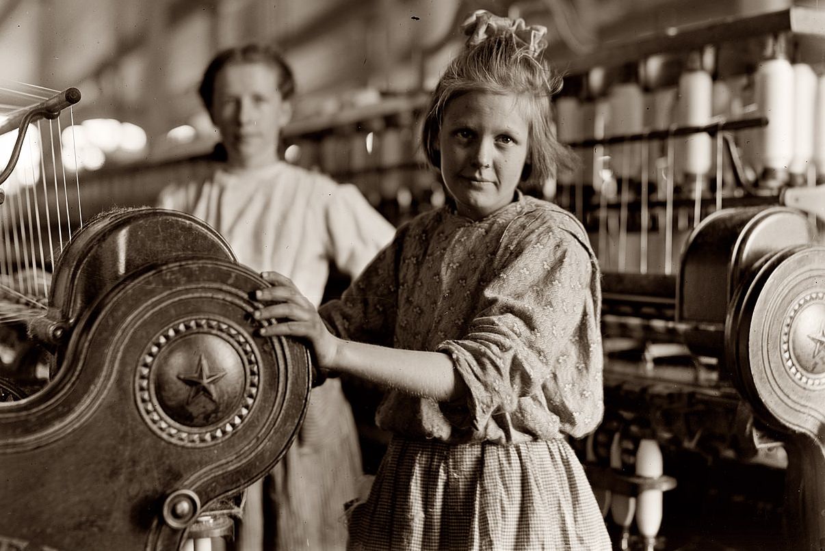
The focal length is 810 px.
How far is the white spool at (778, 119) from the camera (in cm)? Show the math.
Edge pixels: (775, 58), (774, 183)
True size: about 31.9 cm
Size in pixels = sqrt((775 - 774)^2 + (183 - 58)^2) = 125 px
Distance = focal length * true size / size in pixels = 810 * 31.9 / 125 = 206.7 cm
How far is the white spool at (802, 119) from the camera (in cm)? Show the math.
Edge pixels: (805, 64), (801, 175)
True size: about 28.8 cm
Size in pixels = sqrt((805 - 801)^2 + (175 - 64)^2) = 111 px
Distance = focal length * true size / size in pixels = 810 * 28.8 / 111 = 210.2 cm
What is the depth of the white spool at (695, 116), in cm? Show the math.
Edge pixels: (695, 70), (695, 175)
True size: about 29.5 cm
Size in pixels = 175 - 70 = 105 px
Distance = focal length * true size / size in pixels = 810 * 29.5 / 105 = 227.6 cm
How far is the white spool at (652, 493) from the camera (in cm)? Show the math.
Edge pixels: (652, 439), (652, 550)
True size: about 27.0 cm
Size in pixels = 550 - 439 = 111 px
Distance = focal length * true size / size in pixels = 810 * 27.0 / 111 = 197.0 cm
